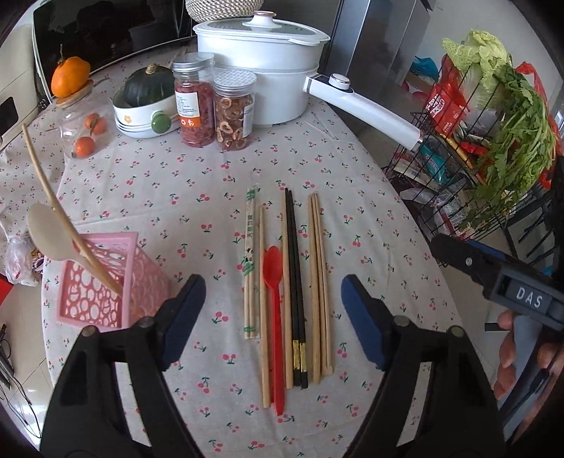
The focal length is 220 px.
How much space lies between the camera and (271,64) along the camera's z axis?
24.7 cm

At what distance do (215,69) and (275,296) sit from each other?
30.2cm

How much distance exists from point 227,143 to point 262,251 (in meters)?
0.181

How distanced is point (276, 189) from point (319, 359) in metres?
0.220

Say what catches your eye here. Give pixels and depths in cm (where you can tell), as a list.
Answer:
- pink holder (106, 282): 13.5 cm
- red spoon (274, 292): 21.9 cm
- white spoon (53, 236)
- cherry-print tablecloth (169, 197): 26.8 cm
- wooden stick (60, 208)

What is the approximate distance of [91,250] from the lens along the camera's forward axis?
0.141m

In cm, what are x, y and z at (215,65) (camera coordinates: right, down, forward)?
(-8.3, -22.9, 25.0)

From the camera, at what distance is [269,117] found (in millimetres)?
337

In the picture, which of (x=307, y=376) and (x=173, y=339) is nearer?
(x=173, y=339)

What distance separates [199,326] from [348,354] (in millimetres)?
162

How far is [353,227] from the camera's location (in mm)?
282

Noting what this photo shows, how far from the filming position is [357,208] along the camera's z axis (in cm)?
30.0

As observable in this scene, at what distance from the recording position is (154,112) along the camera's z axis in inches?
10.50

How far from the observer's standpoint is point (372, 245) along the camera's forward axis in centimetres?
27.1

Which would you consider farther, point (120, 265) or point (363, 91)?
point (363, 91)

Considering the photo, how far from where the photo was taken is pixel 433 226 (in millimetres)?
399

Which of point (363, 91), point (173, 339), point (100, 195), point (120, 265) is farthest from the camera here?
point (363, 91)

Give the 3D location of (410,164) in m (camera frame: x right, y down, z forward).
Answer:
(0.333, -0.138, 0.433)
